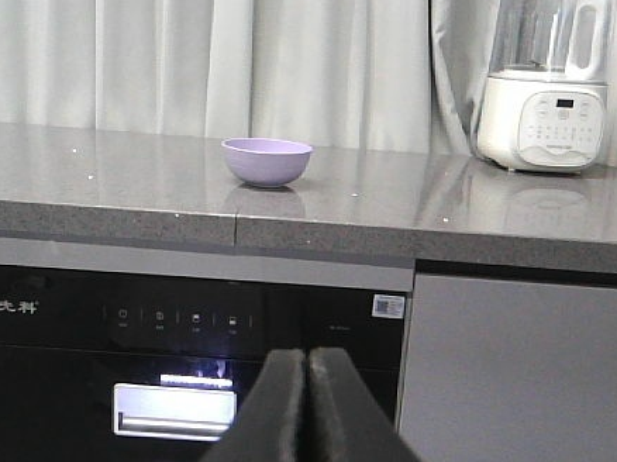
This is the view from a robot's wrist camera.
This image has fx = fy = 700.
1. I want the one farther from the camera, the spot at column 475, row 348 or the spot at column 569, row 23.
Probably the spot at column 569, row 23.
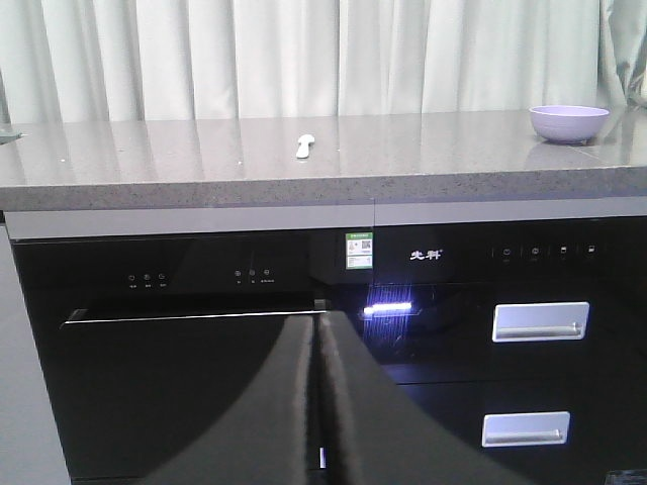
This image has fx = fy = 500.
2. I want the one farther from the camera, the spot at column 483, row 34 or the spot at column 16, row 233.
Probably the spot at column 483, row 34.
